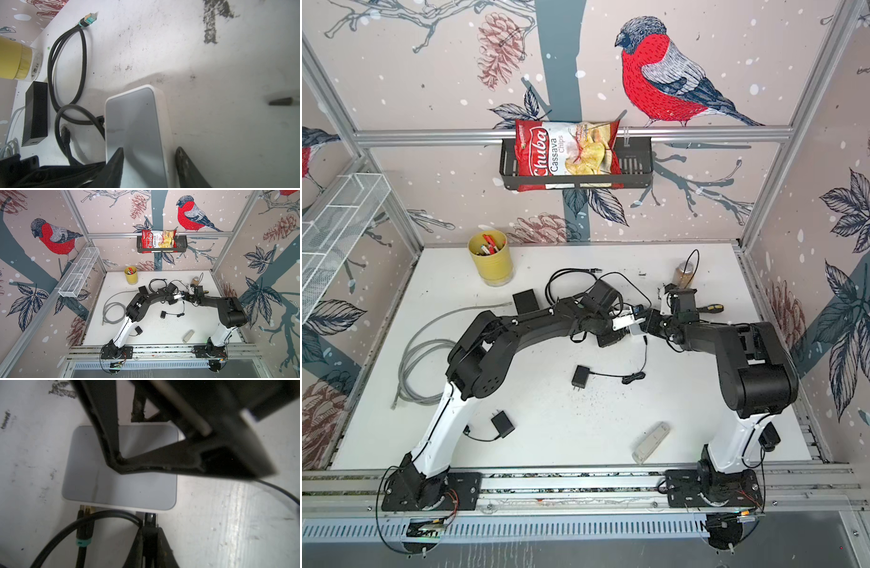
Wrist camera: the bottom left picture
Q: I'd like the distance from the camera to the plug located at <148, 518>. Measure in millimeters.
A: 86
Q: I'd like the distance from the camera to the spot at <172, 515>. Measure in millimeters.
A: 98
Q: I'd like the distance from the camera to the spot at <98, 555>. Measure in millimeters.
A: 102
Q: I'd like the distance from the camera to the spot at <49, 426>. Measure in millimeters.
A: 135
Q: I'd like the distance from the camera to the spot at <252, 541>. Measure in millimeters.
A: 87
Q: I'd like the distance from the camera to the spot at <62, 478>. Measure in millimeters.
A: 121
